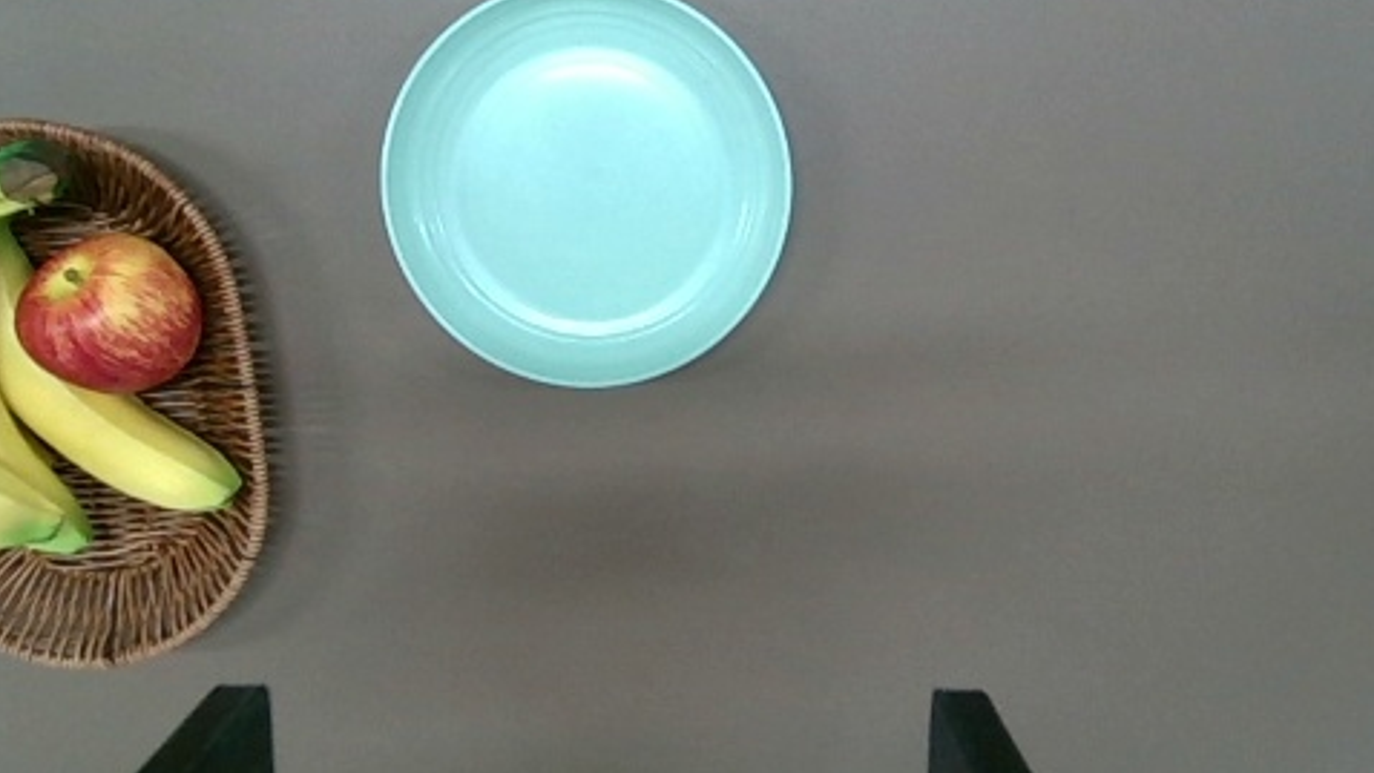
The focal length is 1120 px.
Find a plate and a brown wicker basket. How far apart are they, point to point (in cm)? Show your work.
Plate: at (587, 179), depth ~ 55.6 cm
Brown wicker basket: at (159, 573), depth ~ 58.6 cm
Gap in the image plane ~ 30.7 cm
Depth gap = 58.6 - 55.6 = 3.0 cm
Distance = sqrt(gap in the image plane**2 + depth gap**2) = sqrt(30.7**2 + 3.0**2) = 30.8 cm
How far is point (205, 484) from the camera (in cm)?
53.9
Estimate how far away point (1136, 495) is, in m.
0.59
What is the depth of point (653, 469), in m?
0.59
